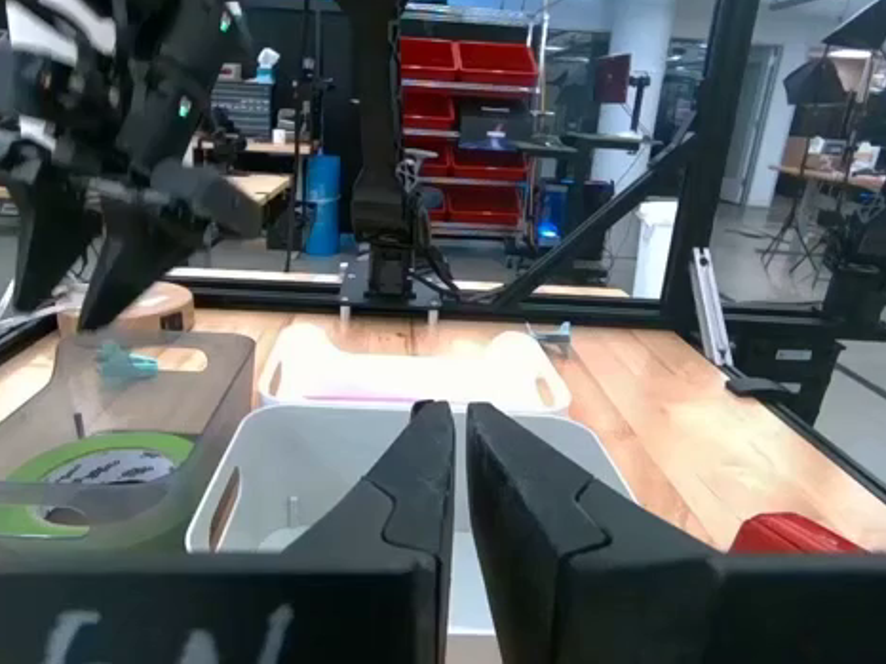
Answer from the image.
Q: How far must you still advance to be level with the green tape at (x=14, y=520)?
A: 0.128 metres
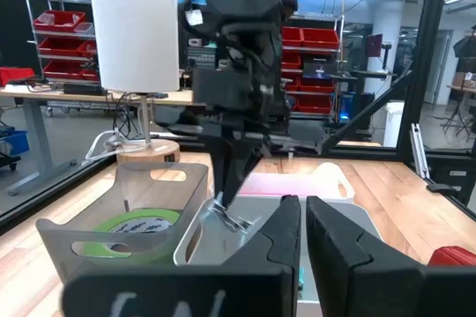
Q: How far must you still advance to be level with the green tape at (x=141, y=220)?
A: 0.242 metres
